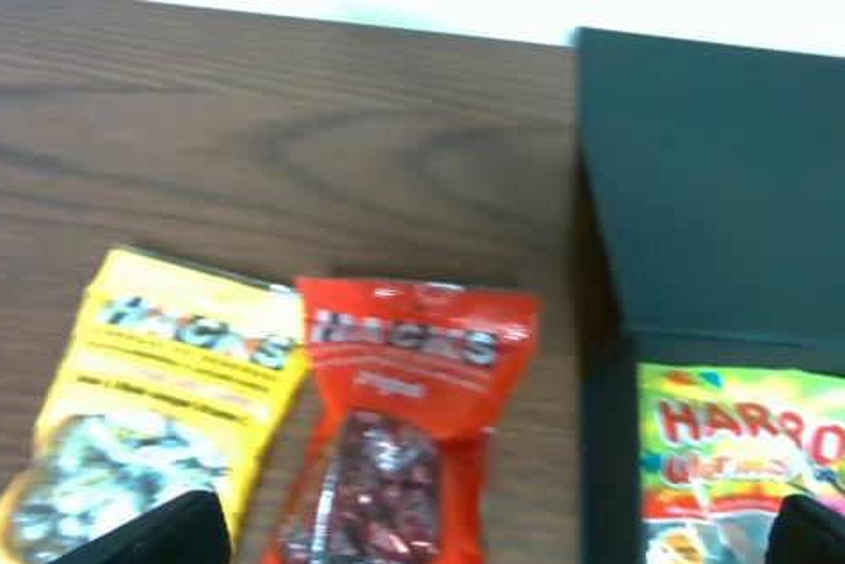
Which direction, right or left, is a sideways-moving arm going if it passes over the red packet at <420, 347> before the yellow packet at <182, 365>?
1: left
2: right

1

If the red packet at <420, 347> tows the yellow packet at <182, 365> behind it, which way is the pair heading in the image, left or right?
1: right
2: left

1

